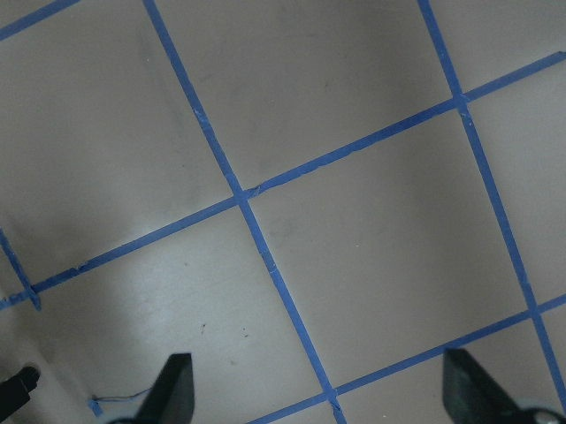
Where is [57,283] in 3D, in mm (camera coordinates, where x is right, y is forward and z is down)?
(-241, 434, 76)

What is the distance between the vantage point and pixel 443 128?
410mm

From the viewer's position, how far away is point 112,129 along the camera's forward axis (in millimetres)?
408

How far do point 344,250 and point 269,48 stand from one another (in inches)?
8.48

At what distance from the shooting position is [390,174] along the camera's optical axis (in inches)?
16.42

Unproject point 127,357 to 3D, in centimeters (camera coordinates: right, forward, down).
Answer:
(-17.1, 44.8, 15.9)

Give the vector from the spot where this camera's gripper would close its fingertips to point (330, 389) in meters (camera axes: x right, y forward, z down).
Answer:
(0.039, 0.296, 0.139)

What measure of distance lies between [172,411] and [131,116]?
345 millimetres

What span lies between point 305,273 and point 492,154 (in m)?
0.23

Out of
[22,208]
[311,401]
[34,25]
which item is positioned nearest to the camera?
[34,25]

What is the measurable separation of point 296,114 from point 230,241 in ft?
0.48

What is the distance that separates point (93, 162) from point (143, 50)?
4.76 inches

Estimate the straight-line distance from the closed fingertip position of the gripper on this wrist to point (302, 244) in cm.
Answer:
27.0

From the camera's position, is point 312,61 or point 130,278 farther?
point 130,278

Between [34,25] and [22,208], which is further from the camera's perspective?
[22,208]

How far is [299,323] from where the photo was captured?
0.44 meters

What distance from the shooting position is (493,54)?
0.40m

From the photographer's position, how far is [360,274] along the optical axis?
17.10 inches

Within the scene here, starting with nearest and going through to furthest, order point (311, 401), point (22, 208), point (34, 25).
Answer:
point (34, 25) → point (22, 208) → point (311, 401)

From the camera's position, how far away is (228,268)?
17.02 inches

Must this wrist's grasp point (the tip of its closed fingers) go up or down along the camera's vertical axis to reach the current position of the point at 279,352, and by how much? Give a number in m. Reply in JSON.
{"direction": "down", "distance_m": 0.095}

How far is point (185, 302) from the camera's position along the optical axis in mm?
438

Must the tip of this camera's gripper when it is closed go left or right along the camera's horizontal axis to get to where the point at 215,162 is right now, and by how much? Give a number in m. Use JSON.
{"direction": "left", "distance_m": 0.082}

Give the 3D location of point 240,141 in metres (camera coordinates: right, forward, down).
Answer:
(-0.045, 0.411, -0.070)

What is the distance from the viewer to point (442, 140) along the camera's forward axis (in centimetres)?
41.2

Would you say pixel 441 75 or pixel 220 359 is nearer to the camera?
pixel 441 75

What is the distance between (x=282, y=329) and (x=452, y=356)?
0.32 m
